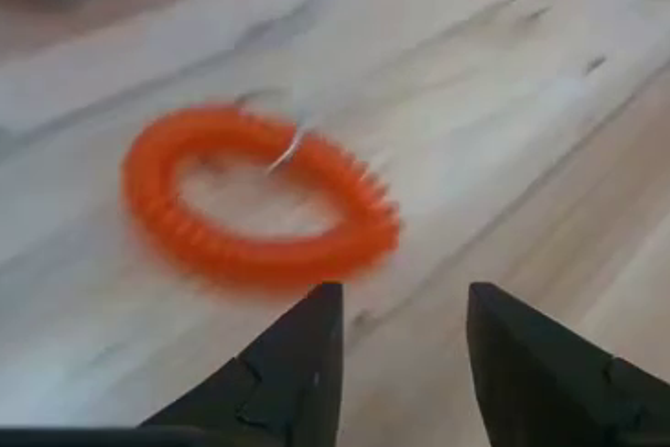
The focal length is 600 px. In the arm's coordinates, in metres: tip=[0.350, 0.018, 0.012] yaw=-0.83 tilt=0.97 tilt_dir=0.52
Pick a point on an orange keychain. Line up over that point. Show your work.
Orange keychain: at (215, 130)
Where the gripper would land: (372, 352)
Error right in the image ≈ -0.040 m
Error up in the image ≈ 0.045 m
Image right, in the arm's axes = (cos(yaw), sin(yaw)) = (cos(-0.83), sin(-0.83)) = (0.675, -0.738)
Image up, in the arm's axes = (-sin(yaw), cos(yaw)) = (0.738, 0.675)
Move = error right * image right + error up * image up = -0.040 * (0.675, -0.738) + 0.045 * (0.738, 0.675) = (0.006, 0.060) m
New position = tip + move = (0.350, 0.018) + (0.006, 0.060) = (0.356, 0.078) m
Length of the move = sqrt(0.006^2 + 0.060^2) = 0.060 m
Already lined up (within 0.02 m)? 0.060 >= 0.02, so no
